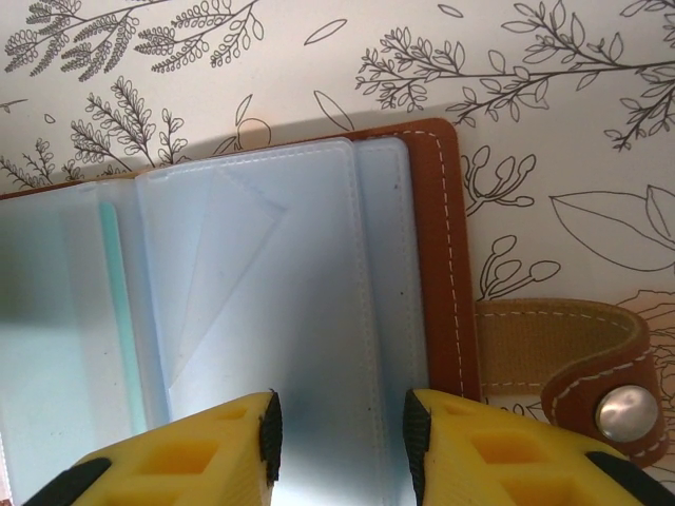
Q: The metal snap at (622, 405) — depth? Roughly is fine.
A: The depth is 8 cm.
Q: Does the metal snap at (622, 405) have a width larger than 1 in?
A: No
